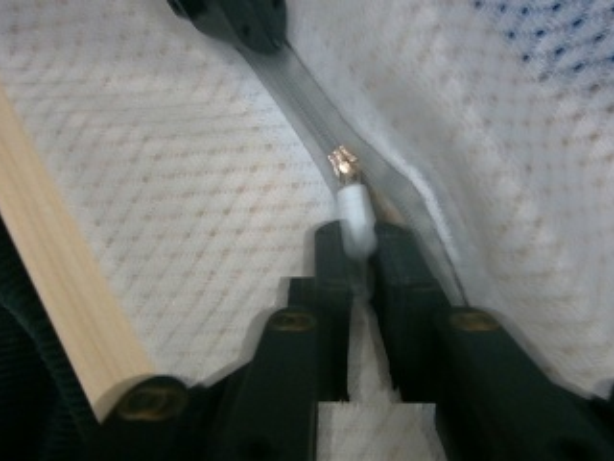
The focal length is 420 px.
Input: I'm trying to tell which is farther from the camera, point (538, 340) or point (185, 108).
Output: That's point (185, 108).
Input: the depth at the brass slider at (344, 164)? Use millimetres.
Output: I'd say 102 millimetres.
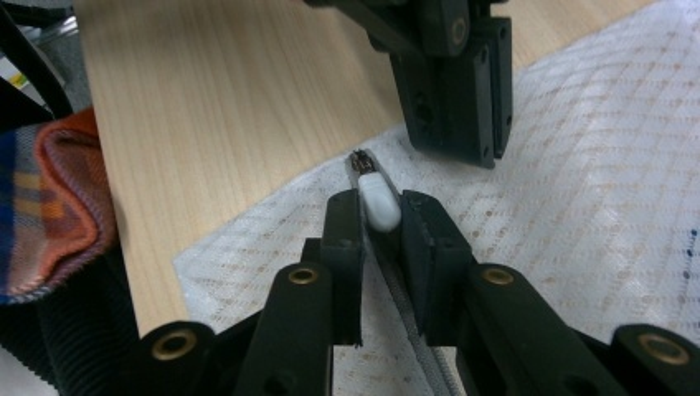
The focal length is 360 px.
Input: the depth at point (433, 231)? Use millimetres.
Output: I'd say 71 millimetres.
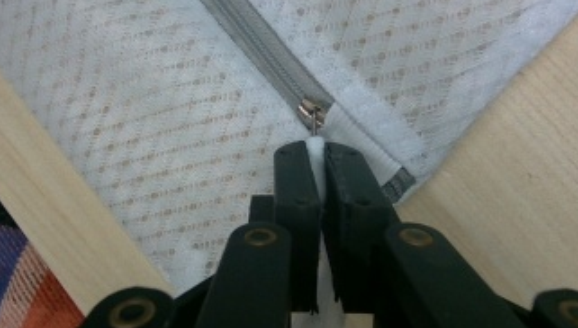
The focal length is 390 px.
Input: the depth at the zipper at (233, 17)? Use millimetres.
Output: I'd say 119 millimetres.
